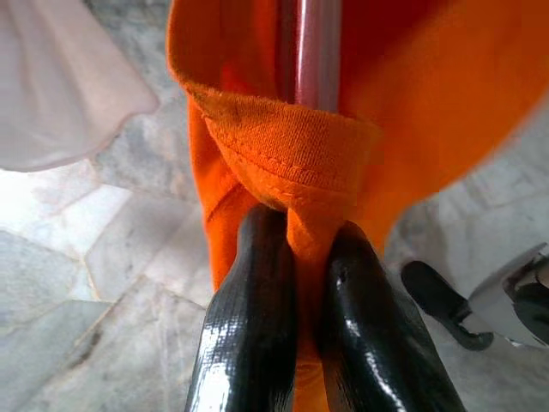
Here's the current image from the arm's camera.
[INFO] range to the point at (x=507, y=183): 74 cm
[INFO] camera range to the point at (x=326, y=116): 6 cm
[INFO] farther of the point at (x=265, y=143) and the point at (x=168, y=258): The point at (x=168, y=258)
[INFO] depth of the point at (x=493, y=199): 73 cm
[INFO] farther item, the point at (x=309, y=72) vs the point at (x=512, y=310): The point at (x=512, y=310)
[INFO] 3D dist the point at (x=265, y=143) to the point at (x=493, y=199): 81 cm
